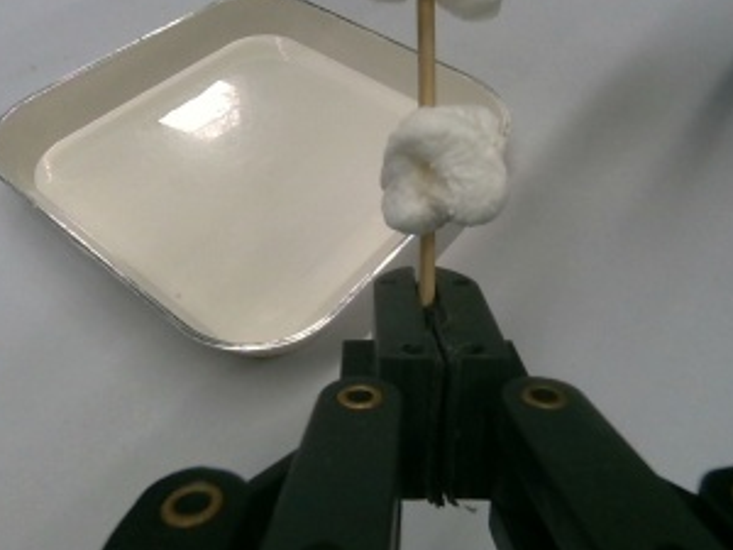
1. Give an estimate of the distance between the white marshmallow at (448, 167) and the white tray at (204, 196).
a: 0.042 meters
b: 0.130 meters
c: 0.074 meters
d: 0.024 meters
b
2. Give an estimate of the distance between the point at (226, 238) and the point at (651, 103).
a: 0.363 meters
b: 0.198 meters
b
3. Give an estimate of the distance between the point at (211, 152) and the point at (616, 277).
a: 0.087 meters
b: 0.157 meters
b
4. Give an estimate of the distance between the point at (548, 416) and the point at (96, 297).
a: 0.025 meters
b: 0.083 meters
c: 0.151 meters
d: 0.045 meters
c
